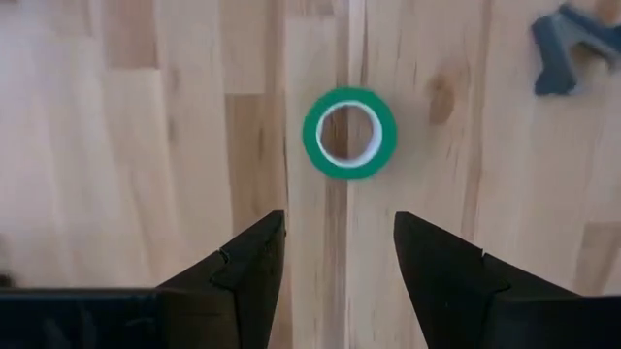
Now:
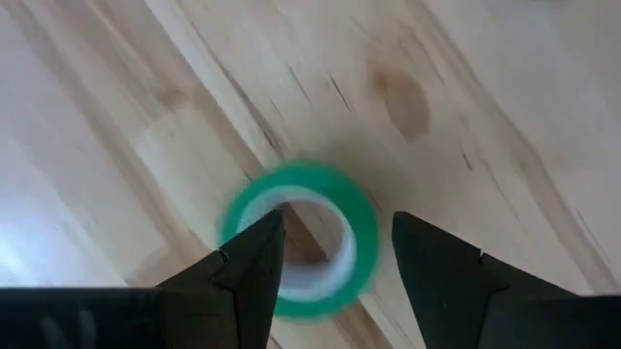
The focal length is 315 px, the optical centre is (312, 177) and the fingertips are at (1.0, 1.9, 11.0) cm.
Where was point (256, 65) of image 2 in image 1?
[384, 25]
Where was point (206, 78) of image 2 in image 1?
[353, 11]
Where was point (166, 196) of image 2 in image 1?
[283, 63]
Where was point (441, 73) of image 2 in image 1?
[469, 101]
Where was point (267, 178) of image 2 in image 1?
[346, 91]
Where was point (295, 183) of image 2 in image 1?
[361, 100]
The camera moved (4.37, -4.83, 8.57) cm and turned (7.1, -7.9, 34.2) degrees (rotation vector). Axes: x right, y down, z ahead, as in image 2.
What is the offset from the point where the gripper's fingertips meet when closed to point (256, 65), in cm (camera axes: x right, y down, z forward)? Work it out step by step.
Same point in image 1: (384, 25)
Lens distortion: small
Without the rotation = (384, 25) rotated by (-7.1, 7.9, -34.2) degrees = (338, 41)
Parallax in x = 338 - 256 = 82 px
Pixels from centre = 338 - 312 = 26 px
Depth = (focal length · move right - pixels from centre · move ahead) / parallax = (315 · 4.37 - 26 · 8.57) / 82 = (1376.55 - 222.82) / 82 = 1153.73 / 82 = 14.1 cm
Right of the camera = (x - centre x) · depth / focal length = (256 - 312) · 14.1 / 315 = -2.5 cm
Down from the camera = (y - centre y) · depth / focal length = (65 - 177) · 14.1 / 315 = -5.0 cm
Offset = (right, down, depth) - fingertips = (-2.5, -5.0, 14.1) - (1.0, 1.9, 11.0) = (-3.5, -6.9, 3.1) cm
Would the fingertips close on that exact spot? no
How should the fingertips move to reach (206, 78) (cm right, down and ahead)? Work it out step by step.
Same point in image 1: (353, 11)
Lens distortion: small
Without the rotation = (353, 11) rotated by (-7.1, 7.9, -34.2) degrees = (306, 48)
Parallax in x = 306 - 206 = 100 px
Pixels from centre = 306 - 312 = -6 px
Depth = (focal length · move right - pixels from centre · move ahead) / parallax = (315 · 4.37 - (-6) · 8.57) / 100 = (1376.55 - (-51.42)) / 100 = 1427.97 / 100 = 14.3 cm
Right of the camera = (x - centre x) · depth / focal length = (206 - 312) · 14.3 / 315 = -4.8 cm
Down from the camera = (y - centre y) · depth / focal length = (78 - 177) · 14.3 / 315 = -4.5 cm
Offset = (right, down, depth) - fingertips = (-4.8, -4.5, 14.3) - (1.0, 1.9, 11.0) = (-5.8, -6.4, 3.3) cm
Would the fingertips close on that exact spot? no
